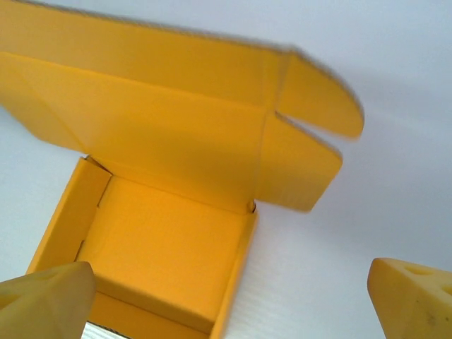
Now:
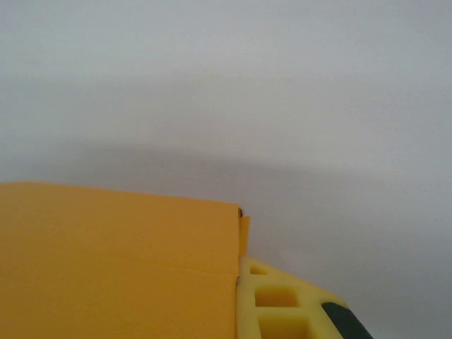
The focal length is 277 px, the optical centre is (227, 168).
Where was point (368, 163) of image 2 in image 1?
[363, 166]
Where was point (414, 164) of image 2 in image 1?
[402, 178]
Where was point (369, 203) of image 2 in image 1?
[350, 199]
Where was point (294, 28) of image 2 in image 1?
[346, 14]
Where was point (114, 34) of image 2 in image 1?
out of view
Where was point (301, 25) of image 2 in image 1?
[354, 13]
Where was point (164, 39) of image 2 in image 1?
out of view
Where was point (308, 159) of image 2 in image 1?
hidden
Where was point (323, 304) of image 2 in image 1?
on the gripper
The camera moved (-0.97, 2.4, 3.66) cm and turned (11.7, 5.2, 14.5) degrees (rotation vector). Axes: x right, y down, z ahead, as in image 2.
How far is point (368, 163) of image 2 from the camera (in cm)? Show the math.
Match in image 1: (363, 166)
Lens distortion: small
Corrected for the turn = (363, 166) rotated by (-11.7, -5.2, -14.5) degrees = (336, 191)
Shift in x = 336 - 368 = -32 px
Pixels from centre = 336 - 227 = 109 px
Depth = (focal length * move right - pixels from centre * move ahead) / shift = (277 * (-0.97) - 109 * 3.66) / (-32) = (-268.69 - 398.94) / (-32) = -667.63 / (-32) = 20.9 cm
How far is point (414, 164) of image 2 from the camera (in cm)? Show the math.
Match in image 1: (402, 178)
Lens distortion: small
Corrected for the turn = (402, 178) rotated by (-11.7, -5.2, -14.5) degrees = (375, 193)
Shift in x = 375 - 414 = -39 px
Pixels from centre = 375 - 227 = 148 px
Depth = (focal length * move right - pixels from centre * move ahead) / shift = (277 * (-0.97) - 148 * 3.66) / (-39) = (-268.69 - 541.68) / (-39) = -810.37 / (-39) = 20.8 cm
